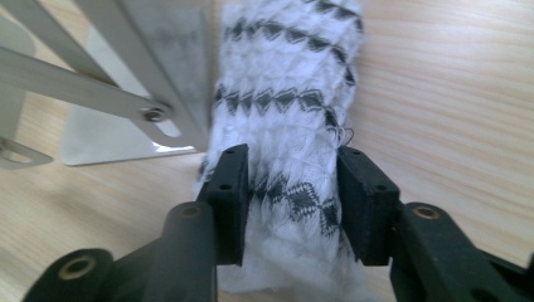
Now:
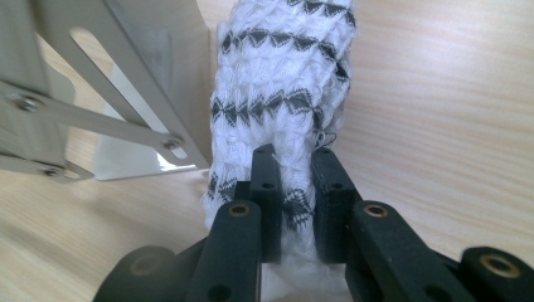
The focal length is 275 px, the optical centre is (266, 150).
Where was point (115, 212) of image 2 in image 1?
[87, 207]
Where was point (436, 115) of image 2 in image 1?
[516, 84]
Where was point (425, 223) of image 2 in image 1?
[509, 231]
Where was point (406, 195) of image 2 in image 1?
[479, 192]
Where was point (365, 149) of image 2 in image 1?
[420, 128]
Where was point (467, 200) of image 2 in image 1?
out of view
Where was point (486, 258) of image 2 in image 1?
on the gripper
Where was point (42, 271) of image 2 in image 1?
out of view
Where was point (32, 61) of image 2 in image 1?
out of view
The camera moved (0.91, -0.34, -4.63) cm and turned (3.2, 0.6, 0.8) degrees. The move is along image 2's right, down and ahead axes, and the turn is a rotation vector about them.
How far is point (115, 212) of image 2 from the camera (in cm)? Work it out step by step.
In image 1: (87, 207)
Lens distortion: small
Without the rotation = (87, 207) rotated by (-3.2, -0.6, -0.8) degrees = (81, 226)
Shift in x = 81 - 115 = -34 px
Pixels from centre = 81 - 266 = -185 px
Depth = (focal length · move right - pixels from centre · move ahead) / shift = (275 · 0.91 - (-185) · (-4.63)) / (-34) = (250.25 - 856.55) / (-34) = -606.3 / (-34) = 17.8 cm
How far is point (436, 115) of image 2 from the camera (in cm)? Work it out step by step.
In image 1: (516, 84)
Lens distortion: small
Without the rotation = (516, 84) rotated by (-3.2, -0.6, -0.8) degrees = (507, 97)
Shift in x = 507 - 436 = 71 px
Pixels from centre = 507 - 266 = 241 px
Depth = (focal length · move right - pixels from centre · move ahead) / shift = (275 · 0.91 - 241 · (-4.63)) / 71 = (250.25 - (-1115.83)) / 71 = 1366.08 / 71 = 19.2 cm
